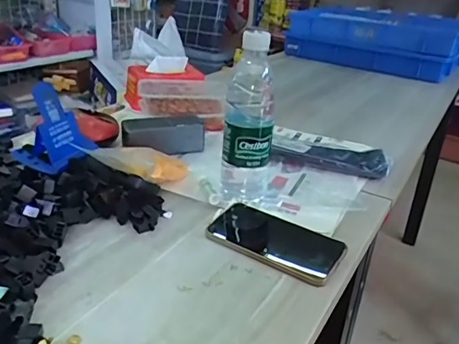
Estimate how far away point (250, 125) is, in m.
0.568
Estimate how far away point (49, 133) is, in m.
0.596
